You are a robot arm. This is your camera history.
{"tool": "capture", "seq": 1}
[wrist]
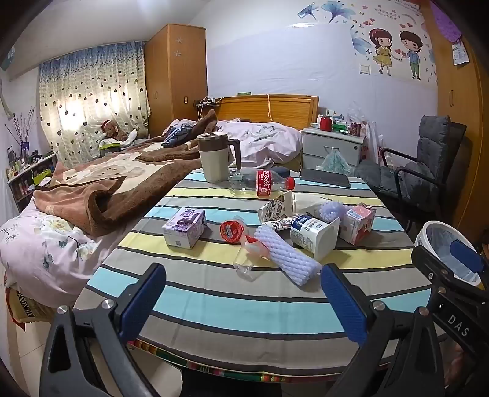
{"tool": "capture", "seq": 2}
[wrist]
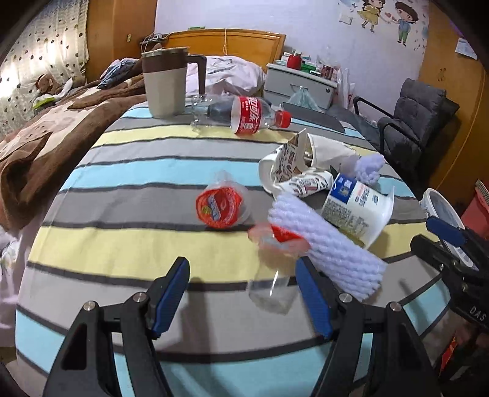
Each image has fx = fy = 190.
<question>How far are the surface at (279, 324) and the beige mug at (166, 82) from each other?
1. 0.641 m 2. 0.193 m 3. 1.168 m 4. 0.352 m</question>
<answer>4</answer>
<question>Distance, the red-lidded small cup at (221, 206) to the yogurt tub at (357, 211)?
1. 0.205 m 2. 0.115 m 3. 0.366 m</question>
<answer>2</answer>
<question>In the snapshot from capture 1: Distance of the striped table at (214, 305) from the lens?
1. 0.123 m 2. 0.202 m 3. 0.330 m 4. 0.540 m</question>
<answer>2</answer>
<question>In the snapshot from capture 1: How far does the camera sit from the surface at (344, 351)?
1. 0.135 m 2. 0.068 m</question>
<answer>1</answer>
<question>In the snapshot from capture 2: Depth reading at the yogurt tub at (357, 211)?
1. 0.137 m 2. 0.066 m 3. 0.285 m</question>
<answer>1</answer>
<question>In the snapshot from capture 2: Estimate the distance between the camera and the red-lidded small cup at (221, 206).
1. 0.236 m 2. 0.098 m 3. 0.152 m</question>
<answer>3</answer>
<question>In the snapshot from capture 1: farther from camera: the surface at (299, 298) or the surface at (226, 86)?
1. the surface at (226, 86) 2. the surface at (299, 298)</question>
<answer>1</answer>
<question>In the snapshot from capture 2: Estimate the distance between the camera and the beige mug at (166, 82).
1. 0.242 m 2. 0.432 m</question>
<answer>1</answer>
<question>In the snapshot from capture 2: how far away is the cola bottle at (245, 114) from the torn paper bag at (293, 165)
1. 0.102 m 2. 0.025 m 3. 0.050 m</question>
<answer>1</answer>
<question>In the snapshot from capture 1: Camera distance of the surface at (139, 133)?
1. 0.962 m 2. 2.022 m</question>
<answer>2</answer>
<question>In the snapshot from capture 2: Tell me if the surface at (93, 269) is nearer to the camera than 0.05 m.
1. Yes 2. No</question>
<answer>2</answer>
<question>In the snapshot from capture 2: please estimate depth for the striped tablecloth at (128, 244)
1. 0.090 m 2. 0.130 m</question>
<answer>2</answer>
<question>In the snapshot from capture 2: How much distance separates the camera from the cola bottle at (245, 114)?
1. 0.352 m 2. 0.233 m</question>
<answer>2</answer>
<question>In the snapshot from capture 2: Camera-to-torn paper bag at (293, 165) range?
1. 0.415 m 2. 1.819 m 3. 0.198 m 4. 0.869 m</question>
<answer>3</answer>
